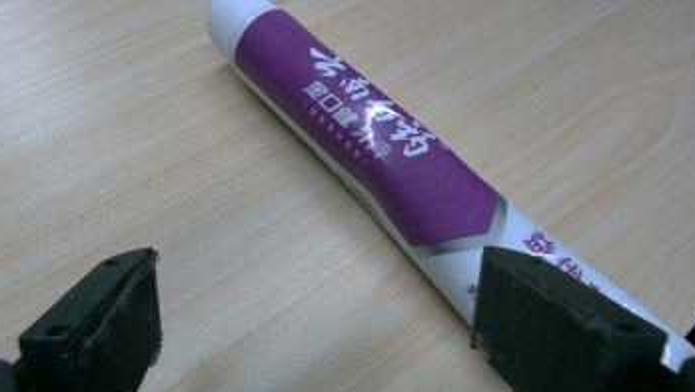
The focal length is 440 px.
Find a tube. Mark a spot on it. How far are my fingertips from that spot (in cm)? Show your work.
Where the fingertips would meet: at (320, 269), depth ≈ 11.4 cm
Tube: at (360, 129), depth ≈ 13.8 cm
Forward = object depth - fingertip depth = 13.8 - 11.4 = 2.4 cm
Right of the fingertips ≈ 1.5 cm
Down from the fingertips ≈ -4.3 cm
Distance = √(forward² + right² + down²) = √(2.4² + 1.5² + (-4.3)²) = 5.1 cm
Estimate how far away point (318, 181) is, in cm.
16.1
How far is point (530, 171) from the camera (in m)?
0.167
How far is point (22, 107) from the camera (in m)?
0.175
